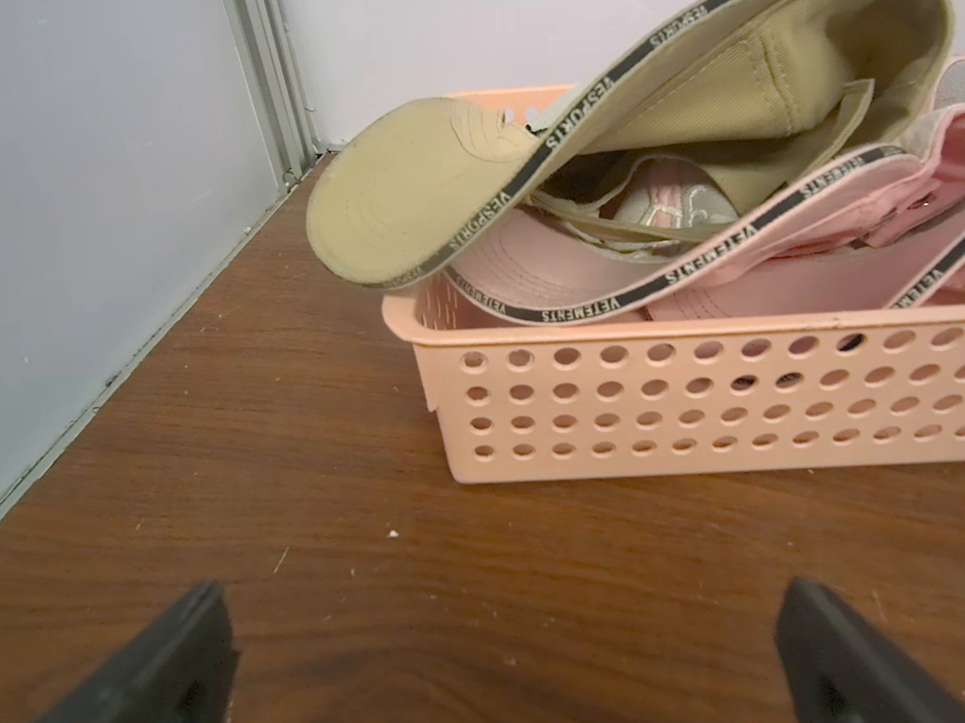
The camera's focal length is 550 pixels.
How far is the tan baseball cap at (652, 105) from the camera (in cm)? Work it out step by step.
Physical size ≈ 22.6 cm
Opposite edges: (307, 215), (950, 11)
Size in pixels = √((950 − 307)² + (215 − 11)²) = 675 px
Distance = focal length × physical size / size in pixels = 550 × 22.6 / 675 = 18.4 cm
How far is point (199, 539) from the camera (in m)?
0.215
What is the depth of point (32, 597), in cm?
20.1
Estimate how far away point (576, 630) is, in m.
0.181
